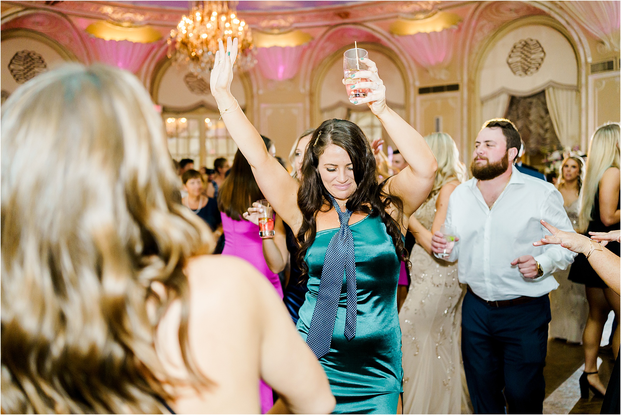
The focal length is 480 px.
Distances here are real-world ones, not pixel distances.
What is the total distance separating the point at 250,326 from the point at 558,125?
9384mm

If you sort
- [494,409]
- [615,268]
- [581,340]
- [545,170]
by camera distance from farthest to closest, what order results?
[545,170] → [581,340] → [494,409] → [615,268]

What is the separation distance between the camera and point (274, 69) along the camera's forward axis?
1109 centimetres

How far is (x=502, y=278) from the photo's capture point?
252cm

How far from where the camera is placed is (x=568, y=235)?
184cm

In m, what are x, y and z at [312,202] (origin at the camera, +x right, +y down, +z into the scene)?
(0.01, -0.02, 2.03)

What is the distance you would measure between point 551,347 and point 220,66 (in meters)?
4.04

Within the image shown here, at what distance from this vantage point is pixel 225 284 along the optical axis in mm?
759

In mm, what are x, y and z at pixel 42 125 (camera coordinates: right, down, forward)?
(-385, -118, 694)

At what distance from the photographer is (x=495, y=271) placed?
2541mm

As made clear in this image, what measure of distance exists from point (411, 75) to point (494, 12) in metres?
1.94

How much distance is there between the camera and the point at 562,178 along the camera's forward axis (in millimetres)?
4621

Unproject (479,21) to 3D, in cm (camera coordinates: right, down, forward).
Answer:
(326, -359, 934)

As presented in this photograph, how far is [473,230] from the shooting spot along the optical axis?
8.73 feet

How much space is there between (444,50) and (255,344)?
32.7 ft

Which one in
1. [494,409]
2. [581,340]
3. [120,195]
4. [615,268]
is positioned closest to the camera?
[120,195]

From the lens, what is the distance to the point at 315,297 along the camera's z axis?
6.35 ft

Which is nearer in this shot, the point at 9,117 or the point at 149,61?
the point at 9,117

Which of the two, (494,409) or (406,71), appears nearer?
(494,409)

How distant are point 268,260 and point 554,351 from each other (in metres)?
2.97

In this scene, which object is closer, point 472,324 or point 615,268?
point 615,268

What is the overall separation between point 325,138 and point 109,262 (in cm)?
140

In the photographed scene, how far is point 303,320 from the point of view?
1931 millimetres
